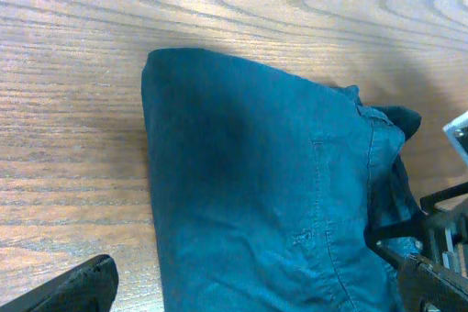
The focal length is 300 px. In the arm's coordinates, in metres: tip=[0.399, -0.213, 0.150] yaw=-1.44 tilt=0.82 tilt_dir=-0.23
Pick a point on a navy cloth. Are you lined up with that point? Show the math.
Navy cloth: pixel (278, 172)
Where the gripper would land if lowered vertically: (186, 262)
Error right in the picture: about 0.076 m
Error up in the picture: about 0.080 m
Picture right, in the arm's axes = (cos(yaw), sin(yaw)) = (cos(-1.44), sin(-1.44)) = (0.130, -0.991)
Picture up, in the arm's axes = (-sin(yaw), cos(yaw)) = (0.991, 0.130)
Move = error right * picture right + error up * picture up = 0.076 * (0.130, -0.991) + 0.080 * (0.991, 0.130) = (0.089, -0.065) m
New position = tip + move = (0.399, -0.213) + (0.089, -0.065) = (0.488, -0.278) m
Length of the move = sqrt(0.089^2 + (-0.065)^2) = 0.110 m
Lined up (within 0.02 m)? 0.110 >= 0.02, so no
